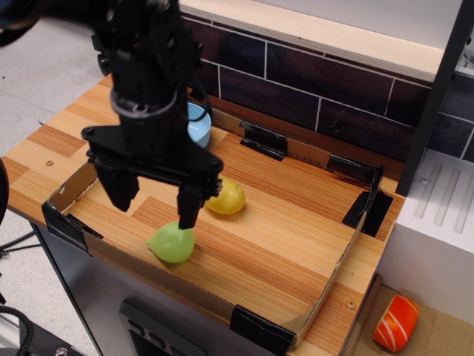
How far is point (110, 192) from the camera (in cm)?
33.5
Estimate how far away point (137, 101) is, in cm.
26.4
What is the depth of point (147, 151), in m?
0.293
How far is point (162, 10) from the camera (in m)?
0.224
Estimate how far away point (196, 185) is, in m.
0.303
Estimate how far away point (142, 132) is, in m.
0.282
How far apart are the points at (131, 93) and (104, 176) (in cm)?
8.4
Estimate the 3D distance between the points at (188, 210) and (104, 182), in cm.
6.5
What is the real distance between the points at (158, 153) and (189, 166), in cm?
2.1
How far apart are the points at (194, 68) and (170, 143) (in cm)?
5.5
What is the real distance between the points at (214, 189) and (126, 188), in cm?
7.9
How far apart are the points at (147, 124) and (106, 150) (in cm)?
5.8
